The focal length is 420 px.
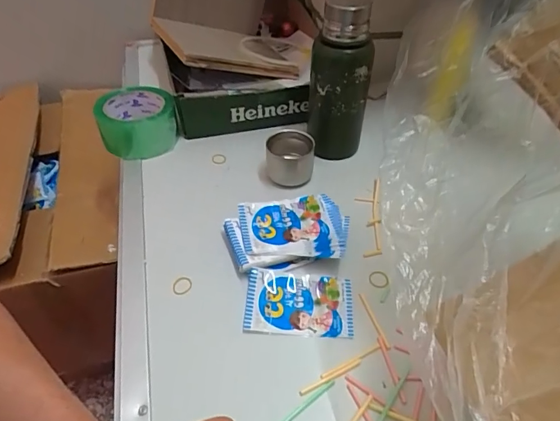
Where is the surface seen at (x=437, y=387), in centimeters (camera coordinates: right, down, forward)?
(9.0, 10.1, 24.1)

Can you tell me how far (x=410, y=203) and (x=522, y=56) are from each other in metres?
0.112

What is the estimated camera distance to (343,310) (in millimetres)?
412

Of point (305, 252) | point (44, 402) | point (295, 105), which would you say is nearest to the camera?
point (44, 402)

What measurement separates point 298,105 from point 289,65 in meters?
0.096

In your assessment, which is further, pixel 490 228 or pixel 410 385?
pixel 410 385

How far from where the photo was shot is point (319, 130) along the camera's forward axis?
548mm

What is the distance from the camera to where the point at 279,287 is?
0.422 m

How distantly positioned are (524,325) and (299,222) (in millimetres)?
258

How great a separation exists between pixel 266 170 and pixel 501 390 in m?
0.362

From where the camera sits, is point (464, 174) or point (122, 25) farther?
point (122, 25)

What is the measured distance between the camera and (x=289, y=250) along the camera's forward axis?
0.440 meters

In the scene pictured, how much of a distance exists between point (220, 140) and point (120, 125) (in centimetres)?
13.7

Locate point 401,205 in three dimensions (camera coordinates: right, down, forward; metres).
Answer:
(0.084, -0.004, 0.292)

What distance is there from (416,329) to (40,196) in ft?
2.466

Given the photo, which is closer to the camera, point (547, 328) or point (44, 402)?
point (547, 328)

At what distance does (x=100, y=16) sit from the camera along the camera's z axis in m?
0.823

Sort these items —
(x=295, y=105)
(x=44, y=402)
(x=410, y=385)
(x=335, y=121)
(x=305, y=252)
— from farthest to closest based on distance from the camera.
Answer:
1. (x=295, y=105)
2. (x=335, y=121)
3. (x=305, y=252)
4. (x=410, y=385)
5. (x=44, y=402)

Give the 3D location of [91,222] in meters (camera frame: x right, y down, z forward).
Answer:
(-0.314, 0.019, 0.699)

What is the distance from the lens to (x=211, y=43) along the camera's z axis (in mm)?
798

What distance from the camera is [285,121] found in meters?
0.628

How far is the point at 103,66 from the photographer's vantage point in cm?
88.4

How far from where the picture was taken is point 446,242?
289 mm
